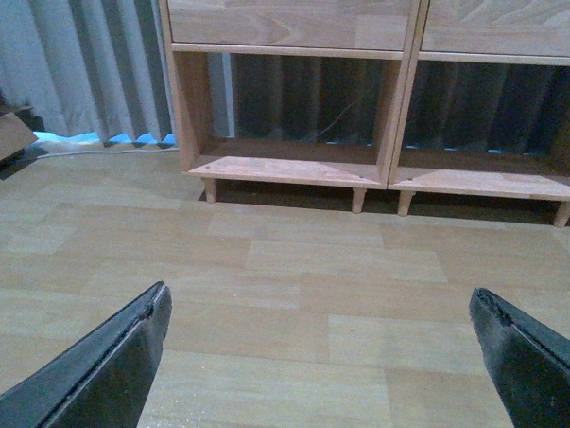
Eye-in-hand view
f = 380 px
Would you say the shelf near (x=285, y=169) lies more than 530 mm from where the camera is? yes
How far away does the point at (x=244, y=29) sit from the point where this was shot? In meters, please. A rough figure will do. approx. 0.91 m
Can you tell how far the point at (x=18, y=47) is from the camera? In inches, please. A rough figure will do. approx. 54 in
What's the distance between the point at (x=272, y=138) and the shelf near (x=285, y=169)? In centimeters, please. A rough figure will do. approx. 27 cm
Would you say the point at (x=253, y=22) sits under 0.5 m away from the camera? no
